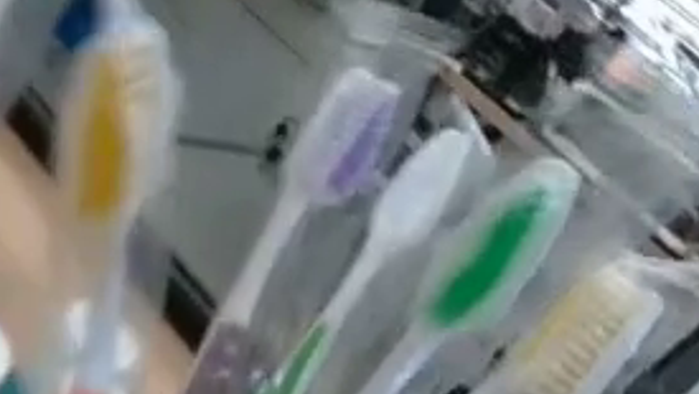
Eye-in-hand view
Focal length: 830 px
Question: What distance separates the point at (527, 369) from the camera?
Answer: around 0.17 metres

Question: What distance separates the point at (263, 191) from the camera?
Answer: around 3.23 metres

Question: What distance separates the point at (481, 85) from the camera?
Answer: around 2.76 metres

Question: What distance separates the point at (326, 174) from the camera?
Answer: around 0.19 metres

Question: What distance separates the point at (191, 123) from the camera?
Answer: around 3.31 metres

